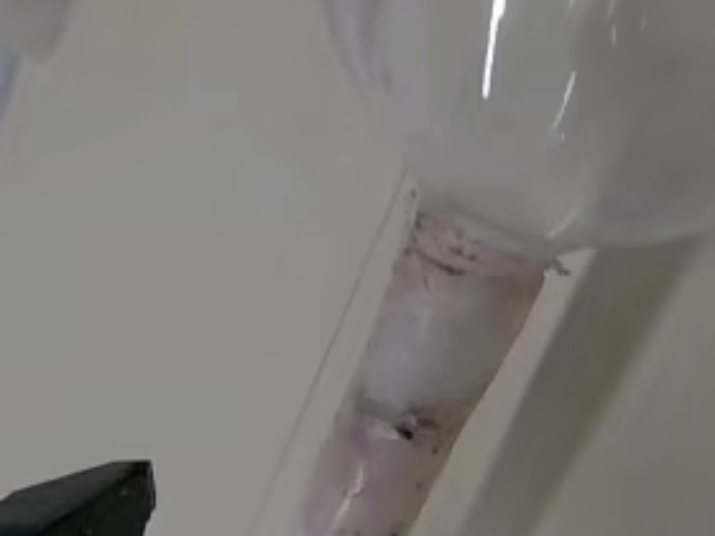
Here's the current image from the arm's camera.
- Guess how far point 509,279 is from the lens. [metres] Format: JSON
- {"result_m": 0.107}
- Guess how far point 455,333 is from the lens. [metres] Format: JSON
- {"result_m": 0.109}
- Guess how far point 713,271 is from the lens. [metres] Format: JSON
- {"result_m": 0.125}
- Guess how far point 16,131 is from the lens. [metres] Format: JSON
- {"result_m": 0.540}
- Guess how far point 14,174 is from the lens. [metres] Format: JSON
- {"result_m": 0.534}
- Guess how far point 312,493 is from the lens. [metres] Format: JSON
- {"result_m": 0.127}
